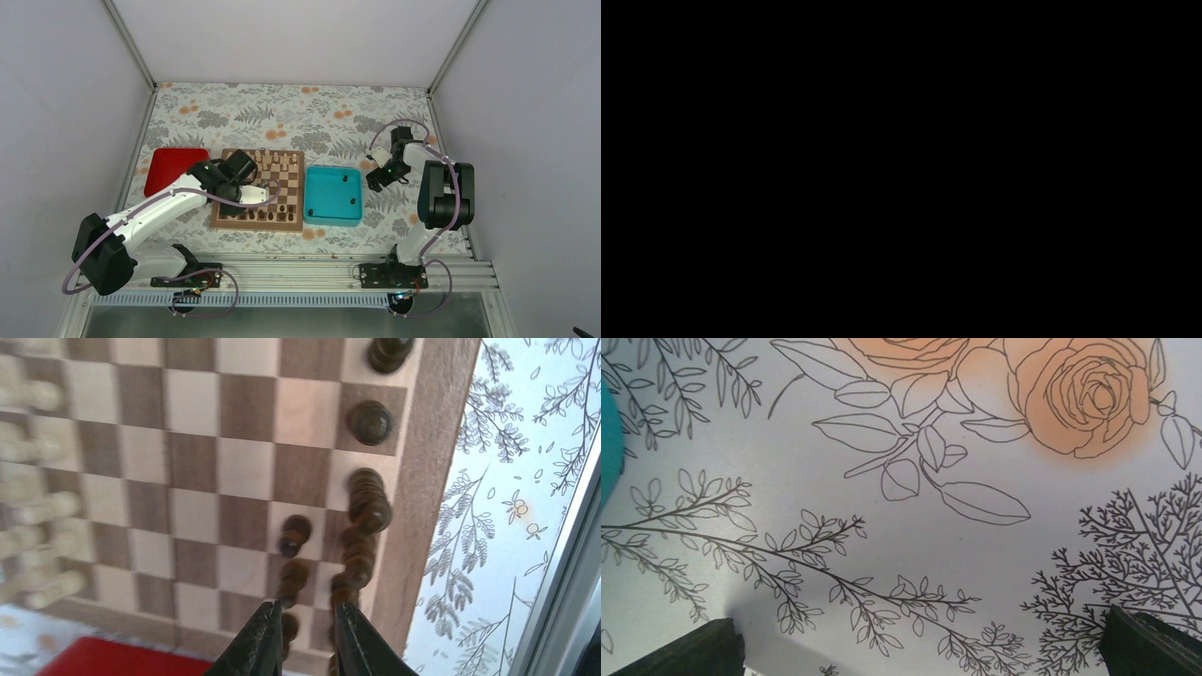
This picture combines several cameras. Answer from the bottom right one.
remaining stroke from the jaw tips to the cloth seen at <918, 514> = 0.006 meters
